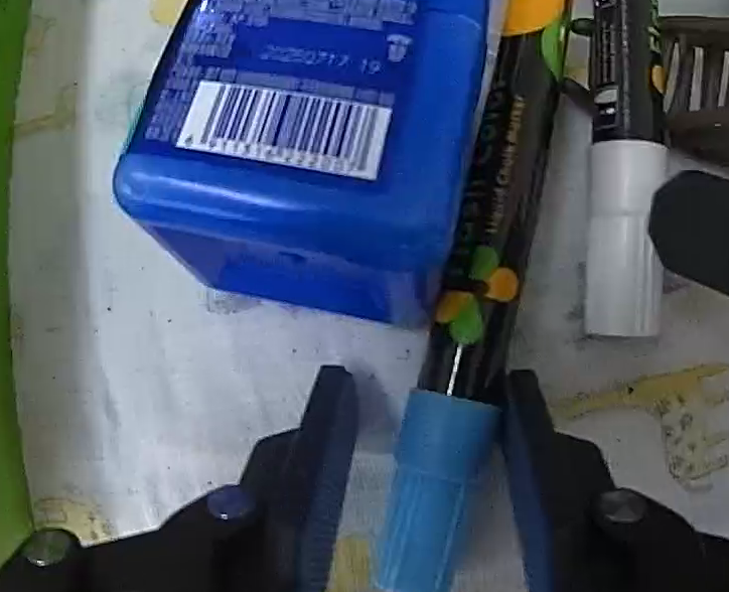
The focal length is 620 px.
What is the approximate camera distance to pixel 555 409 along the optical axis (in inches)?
4.84

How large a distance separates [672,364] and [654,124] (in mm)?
53

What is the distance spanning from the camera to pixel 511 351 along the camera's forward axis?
0.415ft

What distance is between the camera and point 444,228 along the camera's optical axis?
0.270 feet

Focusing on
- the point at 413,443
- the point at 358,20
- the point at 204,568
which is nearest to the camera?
the point at 204,568

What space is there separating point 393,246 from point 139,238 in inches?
3.09

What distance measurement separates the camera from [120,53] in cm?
15.1

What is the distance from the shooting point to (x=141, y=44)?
15.1cm

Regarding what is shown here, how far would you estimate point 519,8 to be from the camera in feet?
0.398

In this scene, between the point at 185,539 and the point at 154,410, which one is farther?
the point at 154,410

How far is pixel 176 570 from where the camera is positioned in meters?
0.067

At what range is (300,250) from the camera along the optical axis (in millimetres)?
86

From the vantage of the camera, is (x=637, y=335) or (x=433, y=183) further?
(x=637, y=335)

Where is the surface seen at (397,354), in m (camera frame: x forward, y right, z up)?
(0.128, 0.007, -0.012)

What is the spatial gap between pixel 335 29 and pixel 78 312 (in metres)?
0.089

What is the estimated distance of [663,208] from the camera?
99 millimetres

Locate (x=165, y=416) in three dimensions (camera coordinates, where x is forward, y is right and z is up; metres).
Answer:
(0.126, -0.043, -0.026)

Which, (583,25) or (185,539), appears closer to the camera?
(185,539)

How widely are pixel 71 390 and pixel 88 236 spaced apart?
0.036 meters

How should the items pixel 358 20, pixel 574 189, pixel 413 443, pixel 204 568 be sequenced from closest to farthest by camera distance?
pixel 204 568
pixel 358 20
pixel 413 443
pixel 574 189

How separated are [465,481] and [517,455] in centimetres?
1.5

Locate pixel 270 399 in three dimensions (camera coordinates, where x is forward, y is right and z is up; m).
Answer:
(0.126, -0.020, -0.021)
